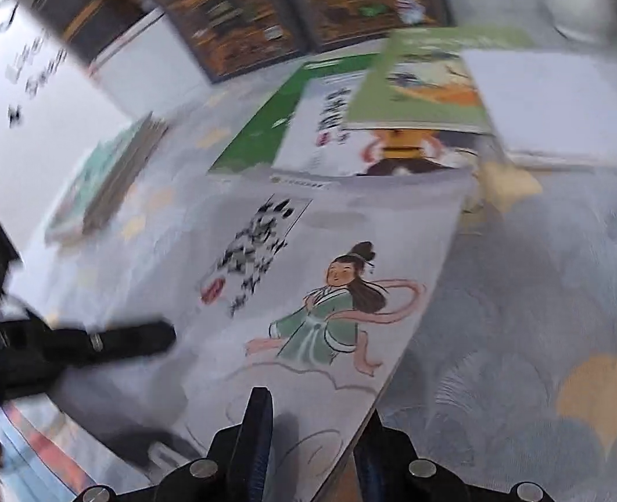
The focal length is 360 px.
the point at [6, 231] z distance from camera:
124.9 cm
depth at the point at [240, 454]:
8.1 cm
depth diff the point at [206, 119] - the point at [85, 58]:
-10.0 cm
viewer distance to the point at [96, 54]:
59.9 cm
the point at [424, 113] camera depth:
28.0 cm
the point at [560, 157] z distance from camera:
21.1 cm
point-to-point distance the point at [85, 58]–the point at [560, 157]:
86.4 cm
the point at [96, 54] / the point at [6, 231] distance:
119.5 cm
